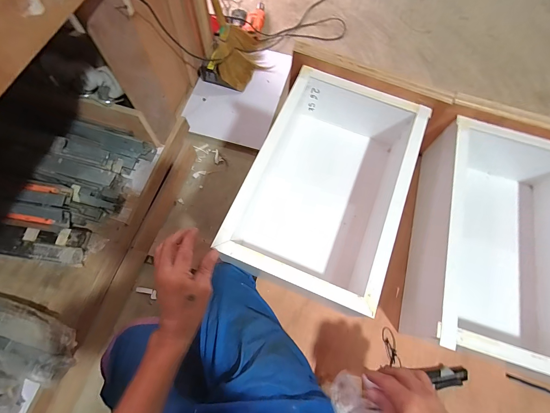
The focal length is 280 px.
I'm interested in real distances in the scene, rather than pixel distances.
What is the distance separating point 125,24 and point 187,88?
64.4 cm

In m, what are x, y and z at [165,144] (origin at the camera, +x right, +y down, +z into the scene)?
(-0.349, -0.198, 0.904)

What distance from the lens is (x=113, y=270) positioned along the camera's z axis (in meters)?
0.826

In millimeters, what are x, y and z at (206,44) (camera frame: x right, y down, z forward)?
(-282, -668, 1170)

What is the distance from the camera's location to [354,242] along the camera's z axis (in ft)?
1.894

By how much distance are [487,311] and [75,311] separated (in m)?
0.952

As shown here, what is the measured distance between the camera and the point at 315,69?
57.4 cm

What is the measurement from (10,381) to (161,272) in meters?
0.582

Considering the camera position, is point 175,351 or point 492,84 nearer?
point 175,351

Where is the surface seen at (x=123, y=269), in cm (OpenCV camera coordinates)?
(-46.9, 19.5, 87.4)

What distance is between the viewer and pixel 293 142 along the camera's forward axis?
67.7 cm

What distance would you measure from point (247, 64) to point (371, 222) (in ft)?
3.248

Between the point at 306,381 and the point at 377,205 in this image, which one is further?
the point at 377,205

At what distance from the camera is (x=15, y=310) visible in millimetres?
675

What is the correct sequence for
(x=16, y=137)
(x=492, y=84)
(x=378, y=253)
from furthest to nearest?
(x=492, y=84), (x=16, y=137), (x=378, y=253)

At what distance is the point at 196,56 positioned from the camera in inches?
45.78

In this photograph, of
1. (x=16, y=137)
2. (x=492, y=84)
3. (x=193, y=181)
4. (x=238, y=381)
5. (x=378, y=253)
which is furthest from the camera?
(x=492, y=84)

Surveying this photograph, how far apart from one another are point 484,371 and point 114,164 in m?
0.971

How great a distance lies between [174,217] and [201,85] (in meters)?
0.604

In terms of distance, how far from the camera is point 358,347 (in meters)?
0.526

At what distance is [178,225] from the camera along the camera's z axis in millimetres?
1055

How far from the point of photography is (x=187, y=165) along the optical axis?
42.03 inches

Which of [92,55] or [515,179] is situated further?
[92,55]
